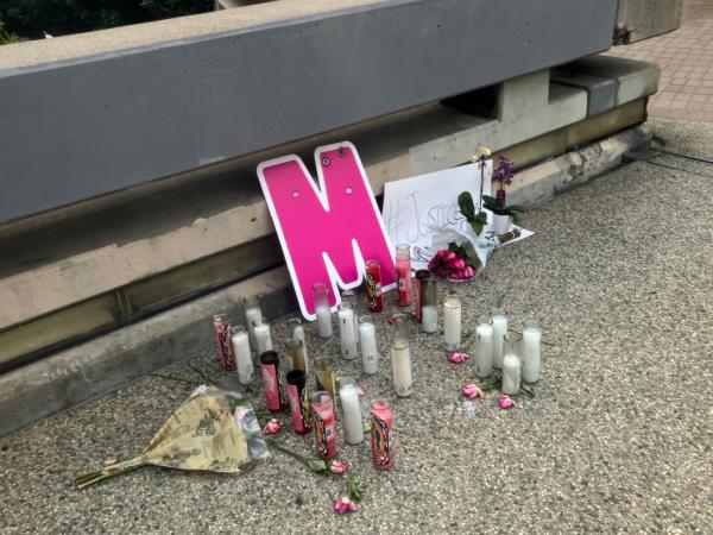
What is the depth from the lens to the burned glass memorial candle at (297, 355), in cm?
283.2
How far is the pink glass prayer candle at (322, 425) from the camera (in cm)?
244.5
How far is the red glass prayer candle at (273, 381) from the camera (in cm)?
270.3
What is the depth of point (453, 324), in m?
3.033
